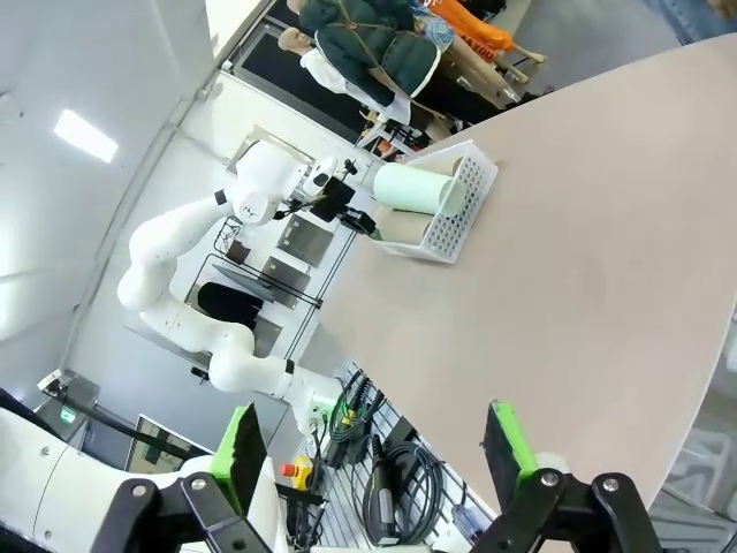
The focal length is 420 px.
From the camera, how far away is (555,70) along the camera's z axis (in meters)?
2.477

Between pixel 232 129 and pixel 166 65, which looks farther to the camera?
pixel 232 129

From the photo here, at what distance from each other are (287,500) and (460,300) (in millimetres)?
822

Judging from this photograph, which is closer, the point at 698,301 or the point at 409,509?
the point at 698,301

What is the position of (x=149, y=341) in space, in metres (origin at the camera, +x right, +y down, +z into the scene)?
(-2.286, 0.539, 3.930)

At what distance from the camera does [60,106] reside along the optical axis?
1959 millimetres

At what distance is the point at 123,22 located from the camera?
202.1cm

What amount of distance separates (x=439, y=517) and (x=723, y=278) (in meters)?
0.560

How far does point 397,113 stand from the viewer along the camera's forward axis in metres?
2.491

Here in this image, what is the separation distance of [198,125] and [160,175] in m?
0.692

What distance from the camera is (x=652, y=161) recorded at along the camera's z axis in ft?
1.221

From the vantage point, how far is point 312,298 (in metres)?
4.461

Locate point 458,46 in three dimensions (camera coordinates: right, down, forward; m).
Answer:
(0.555, -1.494, 2.232)

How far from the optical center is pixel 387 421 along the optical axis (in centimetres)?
91.2

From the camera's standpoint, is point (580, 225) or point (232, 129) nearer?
point (580, 225)

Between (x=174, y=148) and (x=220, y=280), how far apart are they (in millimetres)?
1562

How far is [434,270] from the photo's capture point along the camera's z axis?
2.433 feet

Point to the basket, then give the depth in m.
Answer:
(461, 207), 0.667 m
